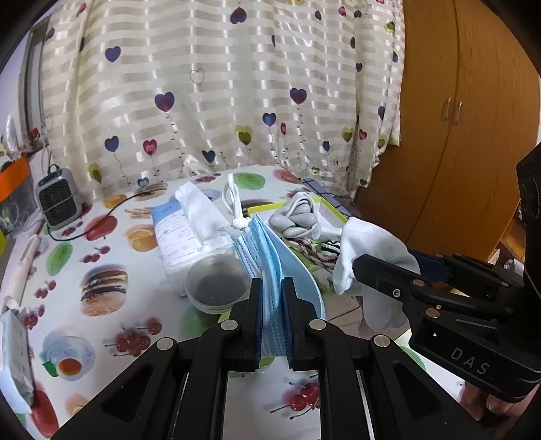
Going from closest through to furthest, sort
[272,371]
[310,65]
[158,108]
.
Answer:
[272,371] → [158,108] → [310,65]

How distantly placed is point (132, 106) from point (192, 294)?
567mm

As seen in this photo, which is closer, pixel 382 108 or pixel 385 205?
pixel 382 108

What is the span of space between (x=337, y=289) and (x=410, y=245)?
38.24 inches

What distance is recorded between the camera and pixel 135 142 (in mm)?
472

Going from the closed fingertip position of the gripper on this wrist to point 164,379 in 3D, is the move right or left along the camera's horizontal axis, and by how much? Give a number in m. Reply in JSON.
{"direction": "left", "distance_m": 0.033}

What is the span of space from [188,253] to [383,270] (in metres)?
0.190

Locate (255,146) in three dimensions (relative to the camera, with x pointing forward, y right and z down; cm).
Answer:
(68.4, -5.0, -28.9)

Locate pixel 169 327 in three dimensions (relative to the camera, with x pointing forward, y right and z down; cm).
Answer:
(20.7, -11.9, 11.5)

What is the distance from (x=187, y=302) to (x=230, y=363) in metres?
0.199

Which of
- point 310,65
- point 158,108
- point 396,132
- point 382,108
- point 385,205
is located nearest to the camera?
point 158,108

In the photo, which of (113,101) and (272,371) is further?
(113,101)

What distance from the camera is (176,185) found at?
478mm

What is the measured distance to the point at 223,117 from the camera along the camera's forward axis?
579 millimetres

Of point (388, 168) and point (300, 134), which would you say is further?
point (388, 168)

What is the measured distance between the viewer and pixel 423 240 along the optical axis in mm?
790

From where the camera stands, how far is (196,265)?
0.689ft

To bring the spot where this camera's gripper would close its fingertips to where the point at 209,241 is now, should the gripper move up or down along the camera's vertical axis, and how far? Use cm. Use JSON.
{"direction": "up", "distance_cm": 2.2}

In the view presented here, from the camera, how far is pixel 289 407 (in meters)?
0.148

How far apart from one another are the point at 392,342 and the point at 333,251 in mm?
198

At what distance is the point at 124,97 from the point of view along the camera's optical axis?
1.261 feet

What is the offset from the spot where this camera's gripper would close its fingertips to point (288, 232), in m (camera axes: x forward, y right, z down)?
(0.097, 0.020, -0.032)

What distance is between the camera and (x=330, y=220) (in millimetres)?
378

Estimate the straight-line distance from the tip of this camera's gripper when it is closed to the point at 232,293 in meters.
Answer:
0.073

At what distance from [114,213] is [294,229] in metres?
0.412

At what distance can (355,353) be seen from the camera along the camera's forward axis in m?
0.064

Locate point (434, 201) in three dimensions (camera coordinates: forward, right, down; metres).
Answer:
(0.694, 0.713, -0.125)
